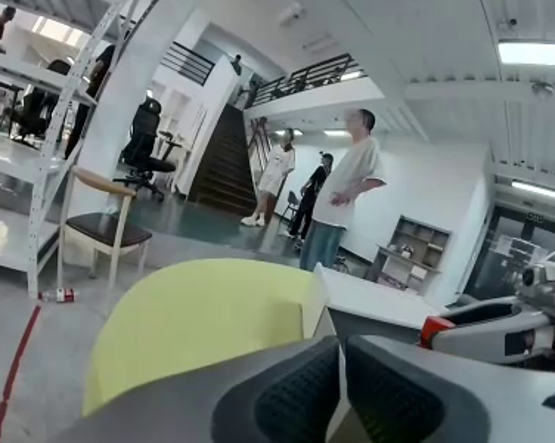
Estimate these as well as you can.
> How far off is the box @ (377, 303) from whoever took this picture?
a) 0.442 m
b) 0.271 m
b
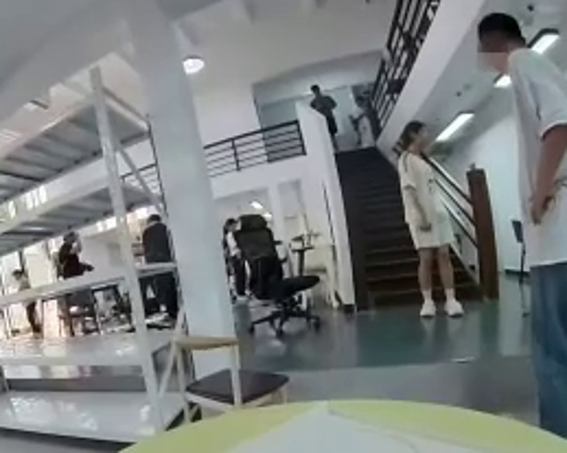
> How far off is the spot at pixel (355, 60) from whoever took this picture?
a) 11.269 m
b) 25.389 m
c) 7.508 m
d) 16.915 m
c
